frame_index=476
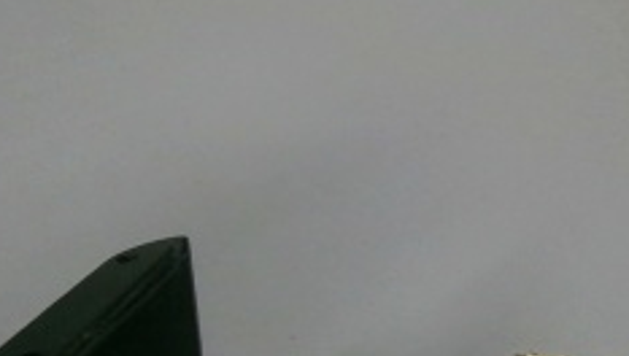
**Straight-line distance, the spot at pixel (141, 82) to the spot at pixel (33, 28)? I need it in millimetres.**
53

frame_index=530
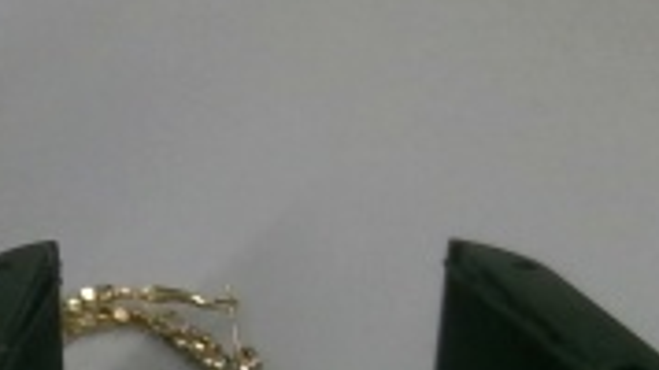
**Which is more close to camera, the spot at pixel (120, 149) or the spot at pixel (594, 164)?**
spot at pixel (120, 149)

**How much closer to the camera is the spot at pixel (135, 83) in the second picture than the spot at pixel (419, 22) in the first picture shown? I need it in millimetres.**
65

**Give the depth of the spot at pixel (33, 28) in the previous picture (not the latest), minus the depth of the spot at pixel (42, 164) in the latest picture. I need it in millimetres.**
82

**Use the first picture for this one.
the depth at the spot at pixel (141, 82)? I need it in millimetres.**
208

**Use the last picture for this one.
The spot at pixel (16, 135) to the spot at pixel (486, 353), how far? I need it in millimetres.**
101

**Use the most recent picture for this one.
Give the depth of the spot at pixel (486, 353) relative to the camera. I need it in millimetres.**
93

